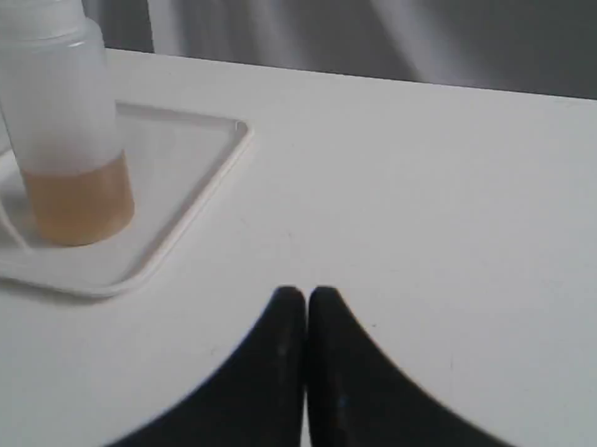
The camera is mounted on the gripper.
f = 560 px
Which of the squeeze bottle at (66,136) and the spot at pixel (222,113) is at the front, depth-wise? I'd say the squeeze bottle at (66,136).
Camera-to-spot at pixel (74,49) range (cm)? 33.6 centimeters from the camera.
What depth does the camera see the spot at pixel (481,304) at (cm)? Maybe 37.0 centimeters.
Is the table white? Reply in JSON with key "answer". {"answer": "yes"}
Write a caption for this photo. A translucent container of amber liquid stands on a white tray, with dark gripper fingers over a mostly bare white table.
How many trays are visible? One tray
